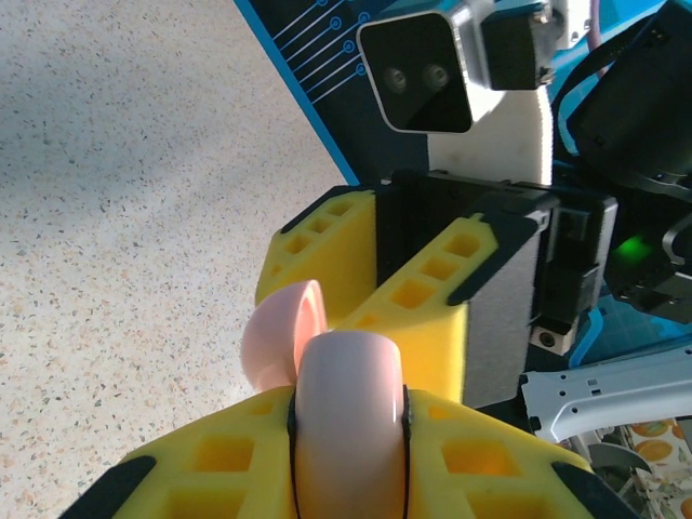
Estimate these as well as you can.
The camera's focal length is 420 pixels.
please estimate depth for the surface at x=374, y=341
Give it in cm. 7.8 centimetres
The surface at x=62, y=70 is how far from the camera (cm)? 30.2 centimetres
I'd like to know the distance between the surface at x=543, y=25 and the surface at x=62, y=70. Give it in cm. 32.6 centimetres
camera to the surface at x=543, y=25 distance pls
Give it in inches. 4.9 inches
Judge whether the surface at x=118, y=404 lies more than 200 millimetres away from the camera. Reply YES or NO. YES
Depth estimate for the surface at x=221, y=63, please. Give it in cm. 48.3 centimetres
